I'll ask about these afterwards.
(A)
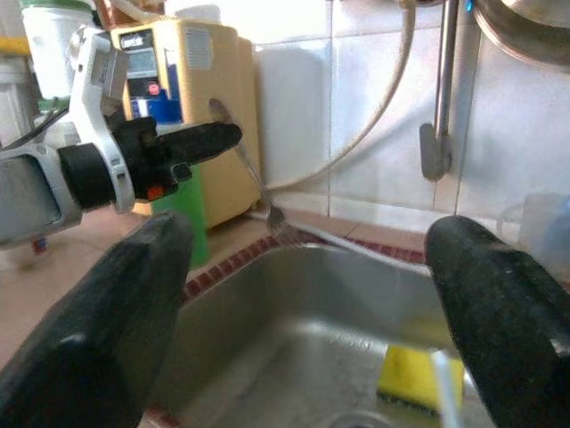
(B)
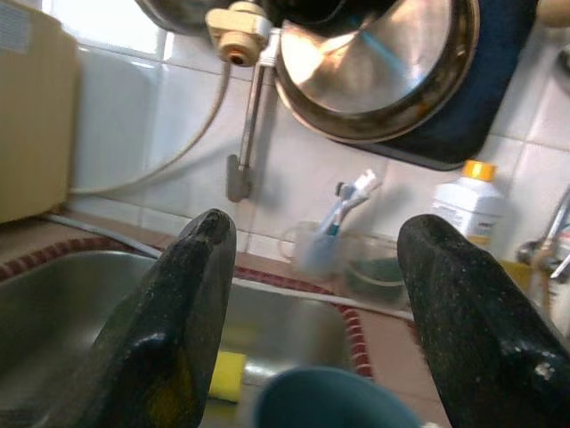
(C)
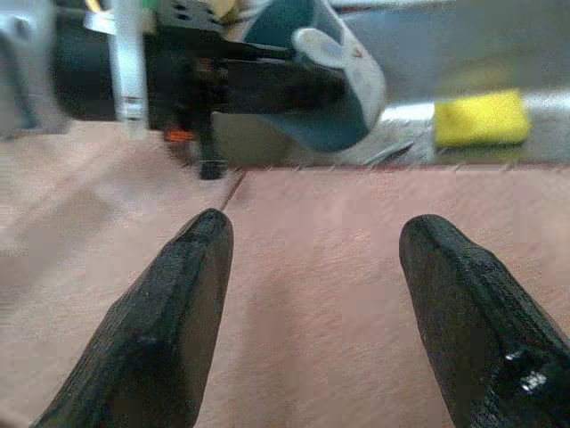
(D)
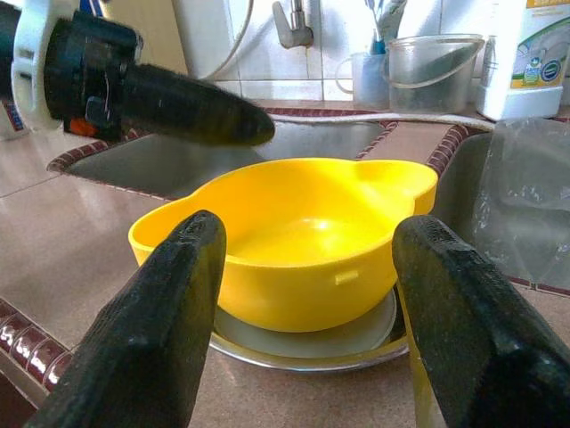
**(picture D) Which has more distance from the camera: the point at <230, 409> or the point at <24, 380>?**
point at <24, 380>

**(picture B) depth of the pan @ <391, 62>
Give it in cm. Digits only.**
45.7

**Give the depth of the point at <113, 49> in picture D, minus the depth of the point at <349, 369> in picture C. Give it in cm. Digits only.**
6.7

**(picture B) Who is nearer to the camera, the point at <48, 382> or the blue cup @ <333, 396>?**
blue cup @ <333, 396>

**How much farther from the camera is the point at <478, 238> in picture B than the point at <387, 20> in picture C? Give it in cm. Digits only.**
7.4

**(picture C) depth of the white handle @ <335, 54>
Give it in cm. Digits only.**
21.0

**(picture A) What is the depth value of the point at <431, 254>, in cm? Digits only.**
9.7

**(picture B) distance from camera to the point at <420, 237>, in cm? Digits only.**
9.1

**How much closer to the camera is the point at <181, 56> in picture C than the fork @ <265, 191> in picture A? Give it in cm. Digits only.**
48.3

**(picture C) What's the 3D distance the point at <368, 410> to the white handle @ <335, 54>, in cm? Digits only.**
18.3

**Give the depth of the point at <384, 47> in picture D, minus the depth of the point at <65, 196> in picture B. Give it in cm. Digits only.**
-7.8

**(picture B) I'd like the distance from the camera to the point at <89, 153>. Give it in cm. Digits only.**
60.1

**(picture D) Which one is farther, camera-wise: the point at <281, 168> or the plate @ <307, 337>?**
point at <281, 168>

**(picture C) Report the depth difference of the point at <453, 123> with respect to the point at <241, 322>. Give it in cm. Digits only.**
28.9

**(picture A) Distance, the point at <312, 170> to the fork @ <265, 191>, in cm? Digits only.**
9.9

